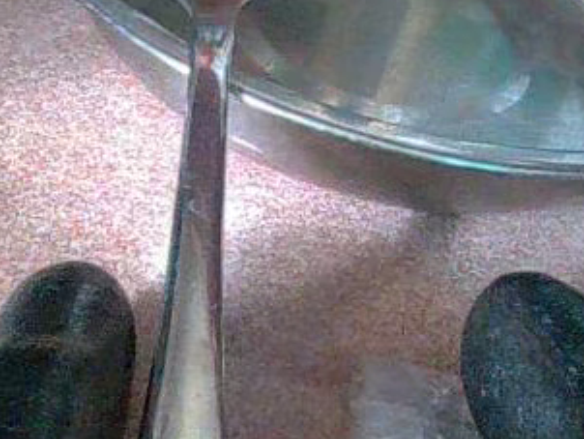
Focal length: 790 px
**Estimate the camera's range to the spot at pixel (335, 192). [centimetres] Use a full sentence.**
Relative to the camera, the spot at pixel (335, 192) sits at a depth of 13.9 cm.

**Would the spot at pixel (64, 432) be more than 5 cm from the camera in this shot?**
yep

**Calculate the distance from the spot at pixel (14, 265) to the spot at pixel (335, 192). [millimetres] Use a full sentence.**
The Euclidean distance from the spot at pixel (14, 265) to the spot at pixel (335, 192) measures 56 mm.

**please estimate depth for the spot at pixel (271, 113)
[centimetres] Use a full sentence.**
Looking through the camera, the spot at pixel (271, 113) is about 11.1 cm away.

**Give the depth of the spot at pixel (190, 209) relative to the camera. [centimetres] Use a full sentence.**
The spot at pixel (190, 209) is at a depth of 9.9 cm.

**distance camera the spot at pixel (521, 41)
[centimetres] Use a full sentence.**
The spot at pixel (521, 41) is at a depth of 19.1 cm.

